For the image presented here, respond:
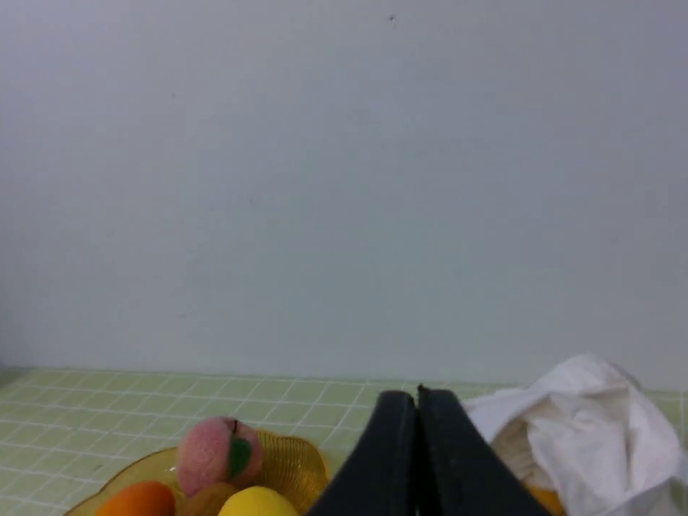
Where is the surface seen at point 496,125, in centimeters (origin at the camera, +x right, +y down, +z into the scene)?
(11.8, -10.3, 50.0)

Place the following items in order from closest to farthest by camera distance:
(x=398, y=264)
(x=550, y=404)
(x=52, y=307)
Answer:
(x=550, y=404) → (x=398, y=264) → (x=52, y=307)

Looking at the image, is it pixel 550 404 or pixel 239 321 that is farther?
pixel 239 321

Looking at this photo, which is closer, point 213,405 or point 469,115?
point 469,115

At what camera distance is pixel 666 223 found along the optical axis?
19.38 inches

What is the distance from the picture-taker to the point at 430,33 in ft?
1.594

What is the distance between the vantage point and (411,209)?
0.557m

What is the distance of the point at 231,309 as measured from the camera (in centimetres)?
67.9

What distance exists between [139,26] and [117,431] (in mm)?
397

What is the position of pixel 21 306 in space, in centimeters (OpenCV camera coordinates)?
(-37.3, 5.6, 77.9)

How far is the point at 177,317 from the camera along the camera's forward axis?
710 millimetres

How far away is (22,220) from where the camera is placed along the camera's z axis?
71.5 cm

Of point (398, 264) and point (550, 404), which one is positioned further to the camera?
point (398, 264)

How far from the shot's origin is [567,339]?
1.872ft

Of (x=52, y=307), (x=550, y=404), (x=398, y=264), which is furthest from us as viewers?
(x=52, y=307)

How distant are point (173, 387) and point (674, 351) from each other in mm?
526

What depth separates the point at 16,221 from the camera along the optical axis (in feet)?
2.358

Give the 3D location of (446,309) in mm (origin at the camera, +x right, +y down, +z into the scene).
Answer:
(95, 48, 600)

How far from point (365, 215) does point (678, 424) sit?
0.317 m

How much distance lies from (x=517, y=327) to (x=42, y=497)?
45.3 centimetres

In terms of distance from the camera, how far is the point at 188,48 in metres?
0.560

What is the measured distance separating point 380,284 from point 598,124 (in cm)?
23.7

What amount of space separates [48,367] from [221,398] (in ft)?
0.848
